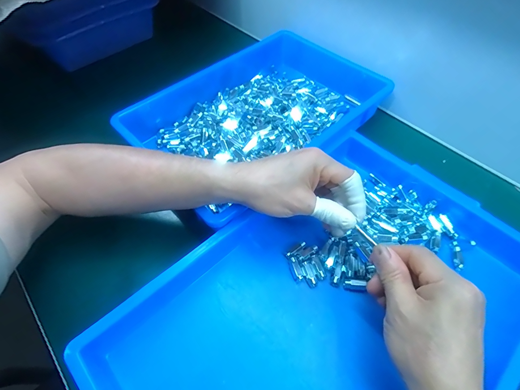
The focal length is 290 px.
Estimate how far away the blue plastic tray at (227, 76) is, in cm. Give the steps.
Opposite edges: (198, 216), (391, 80)
Physical span ≈ 36.8 cm
Apparent span = √((391 - 198)² + (216 - 80)²) = 236 px
Depth = focal length × physical span / apparent span = 290 × 36.8 / 236 = 45.2 cm
